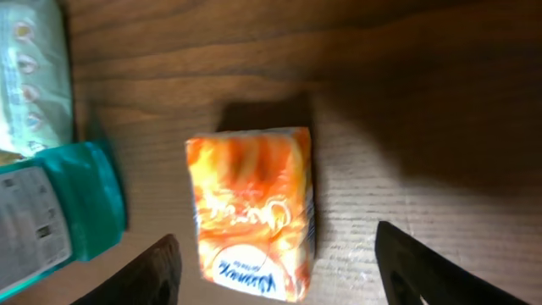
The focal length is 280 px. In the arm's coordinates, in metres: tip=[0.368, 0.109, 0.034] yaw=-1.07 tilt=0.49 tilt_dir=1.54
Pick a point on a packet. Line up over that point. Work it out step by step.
Packet: at (252, 207)
Going straight down, the gripper lands at: (286, 230)
Gap right in the image ≈ -0.014 m
Gap up in the image ≈ 0.008 m
Image right, in the arm's axes = (cos(yaw), sin(yaw)) = (cos(-1.07), sin(-1.07)) = (0.480, -0.877)
Image up, in the arm's axes = (-sin(yaw), cos(yaw)) = (0.877, 0.480)
Move = gap right × image right + gap up × image up = -0.014 × (0.480, -0.877) + 0.008 × (0.877, 0.480) = (0.000, 0.016) m
Target = tip + move = (0.368, 0.109) + (0.000, 0.016) = (0.368, 0.125) m
Distance to move = √(0.000² + 0.016²) = 0.016 m
Lined up already (within 0.02 m)? 0.016 < 0.02, so yes
